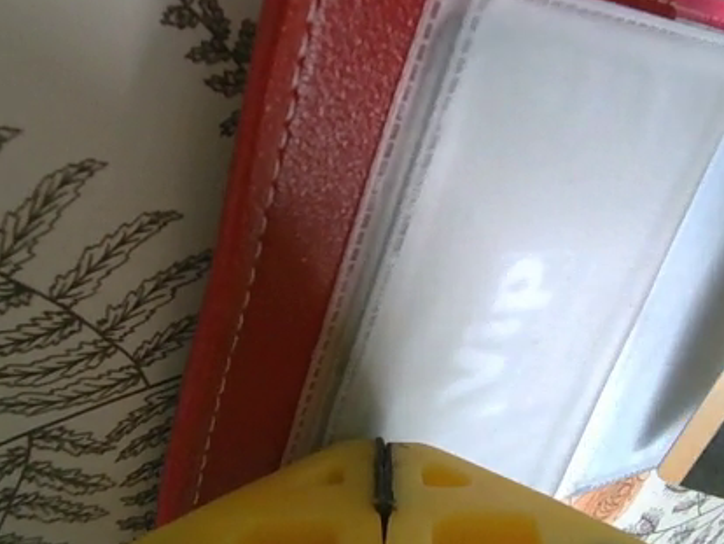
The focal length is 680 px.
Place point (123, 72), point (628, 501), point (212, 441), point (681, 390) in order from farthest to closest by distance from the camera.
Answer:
point (628, 501)
point (681, 390)
point (212, 441)
point (123, 72)

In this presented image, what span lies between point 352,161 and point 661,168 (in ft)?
0.172

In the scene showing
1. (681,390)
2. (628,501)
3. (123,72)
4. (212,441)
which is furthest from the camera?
(628,501)

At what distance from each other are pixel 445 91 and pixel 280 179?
0.77 inches

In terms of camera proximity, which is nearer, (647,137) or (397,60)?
(397,60)

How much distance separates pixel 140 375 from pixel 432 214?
1.50 inches

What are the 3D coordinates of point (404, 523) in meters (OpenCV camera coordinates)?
(0.004, 0.025, 0.069)

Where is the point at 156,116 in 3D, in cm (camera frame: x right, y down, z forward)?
(-2.0, -1.5, 6.4)

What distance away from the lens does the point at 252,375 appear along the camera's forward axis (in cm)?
7.9

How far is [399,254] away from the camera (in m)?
0.079

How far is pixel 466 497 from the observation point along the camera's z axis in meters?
0.074

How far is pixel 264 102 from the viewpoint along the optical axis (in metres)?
0.062

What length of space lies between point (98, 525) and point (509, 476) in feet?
0.226

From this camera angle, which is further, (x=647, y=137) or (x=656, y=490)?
(x=656, y=490)

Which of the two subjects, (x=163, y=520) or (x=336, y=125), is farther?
(x=163, y=520)

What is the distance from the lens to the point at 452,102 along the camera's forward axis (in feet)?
0.233

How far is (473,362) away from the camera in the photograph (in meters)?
0.097

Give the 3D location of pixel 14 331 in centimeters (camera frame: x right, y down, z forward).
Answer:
(-3.4, 0.6, 6.8)

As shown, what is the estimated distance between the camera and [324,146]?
6.7cm

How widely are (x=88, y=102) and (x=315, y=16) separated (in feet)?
0.071

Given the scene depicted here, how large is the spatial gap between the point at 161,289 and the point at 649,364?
0.101 metres

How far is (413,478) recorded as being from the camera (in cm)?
8.0

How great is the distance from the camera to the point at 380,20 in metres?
0.062
